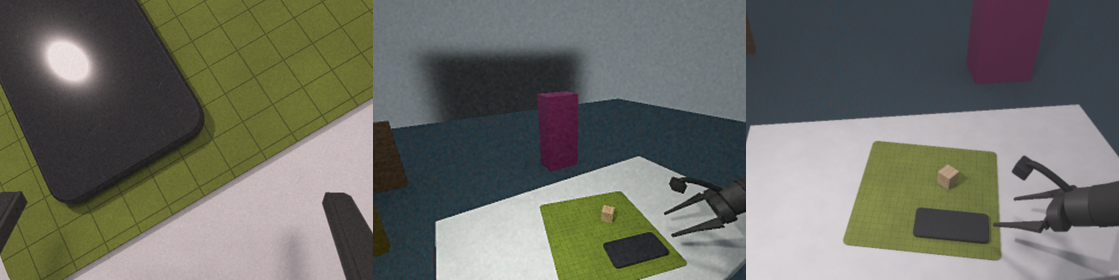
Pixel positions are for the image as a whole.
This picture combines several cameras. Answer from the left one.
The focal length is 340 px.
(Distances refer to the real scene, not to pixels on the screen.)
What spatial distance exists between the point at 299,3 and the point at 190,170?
93 mm

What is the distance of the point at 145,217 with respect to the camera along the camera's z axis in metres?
0.143

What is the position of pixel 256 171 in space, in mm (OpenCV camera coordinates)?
(30, 14, 143)

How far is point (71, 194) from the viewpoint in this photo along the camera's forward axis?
14.2 centimetres

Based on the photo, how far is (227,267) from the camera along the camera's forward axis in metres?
0.135

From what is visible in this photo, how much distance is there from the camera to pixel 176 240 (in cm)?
14.1

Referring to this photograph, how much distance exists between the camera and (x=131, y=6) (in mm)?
159

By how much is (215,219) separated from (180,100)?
2.07 inches

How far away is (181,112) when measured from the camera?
14.3cm

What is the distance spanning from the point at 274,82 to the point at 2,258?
139mm

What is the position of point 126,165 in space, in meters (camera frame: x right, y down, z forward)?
(-0.025, 0.011, 0.141)

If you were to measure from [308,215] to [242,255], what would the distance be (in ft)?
0.104

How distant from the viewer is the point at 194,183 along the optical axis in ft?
0.470

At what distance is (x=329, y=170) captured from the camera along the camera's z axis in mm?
138

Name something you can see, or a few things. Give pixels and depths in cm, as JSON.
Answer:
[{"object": "phone", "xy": [82, 78], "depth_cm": 15.4}]
